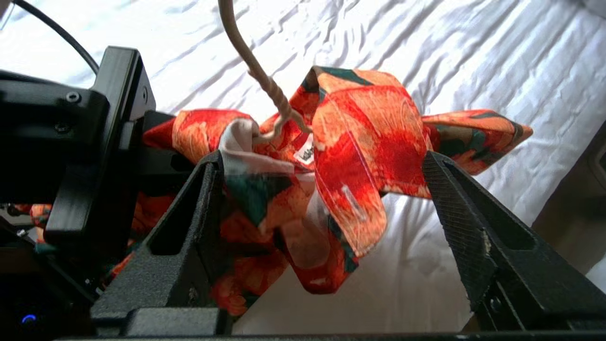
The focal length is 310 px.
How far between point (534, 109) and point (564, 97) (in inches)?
3.63

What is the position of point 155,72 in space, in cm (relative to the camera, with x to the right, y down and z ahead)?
(-24.7, -16.4, 50.4)

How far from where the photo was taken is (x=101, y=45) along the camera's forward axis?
49.3 cm

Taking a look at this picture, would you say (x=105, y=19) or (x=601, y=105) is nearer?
(x=105, y=19)

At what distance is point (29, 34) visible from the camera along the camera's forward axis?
47.5 cm

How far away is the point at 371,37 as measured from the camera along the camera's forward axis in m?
0.602

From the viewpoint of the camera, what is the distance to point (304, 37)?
0.574 m

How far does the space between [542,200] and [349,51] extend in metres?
0.505

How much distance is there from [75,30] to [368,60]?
0.505m

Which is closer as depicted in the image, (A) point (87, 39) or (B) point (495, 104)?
(A) point (87, 39)

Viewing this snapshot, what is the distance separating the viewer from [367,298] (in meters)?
0.505

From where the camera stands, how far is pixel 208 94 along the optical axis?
0.517 metres

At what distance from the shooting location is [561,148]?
648 millimetres

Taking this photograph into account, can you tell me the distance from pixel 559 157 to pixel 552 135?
0.049 meters

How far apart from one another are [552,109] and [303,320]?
2.252 ft

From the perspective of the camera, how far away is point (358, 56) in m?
0.589

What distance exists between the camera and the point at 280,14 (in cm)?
57.3

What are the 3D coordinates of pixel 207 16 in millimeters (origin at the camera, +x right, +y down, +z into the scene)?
(-173, -277, 544)

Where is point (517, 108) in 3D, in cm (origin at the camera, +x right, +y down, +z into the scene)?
(45.9, -13.3, 64.1)

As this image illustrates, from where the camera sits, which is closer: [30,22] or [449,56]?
[30,22]

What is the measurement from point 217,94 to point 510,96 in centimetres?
60.6
